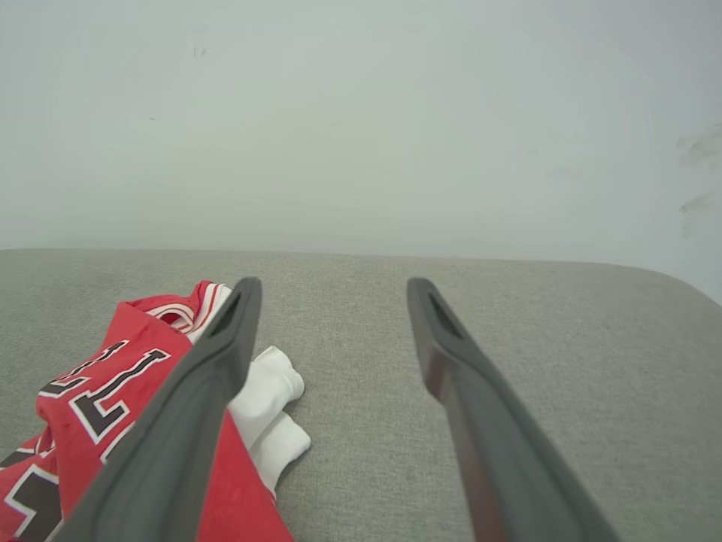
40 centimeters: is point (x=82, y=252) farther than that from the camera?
Yes.
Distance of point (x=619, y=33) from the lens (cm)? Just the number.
48.5
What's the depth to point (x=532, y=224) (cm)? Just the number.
62.1
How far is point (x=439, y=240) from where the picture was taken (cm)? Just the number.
64.4
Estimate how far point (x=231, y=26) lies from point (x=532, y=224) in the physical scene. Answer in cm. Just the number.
55.3
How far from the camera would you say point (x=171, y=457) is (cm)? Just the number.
5.9
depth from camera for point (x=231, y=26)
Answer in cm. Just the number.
49.9
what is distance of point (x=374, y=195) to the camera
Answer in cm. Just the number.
60.9
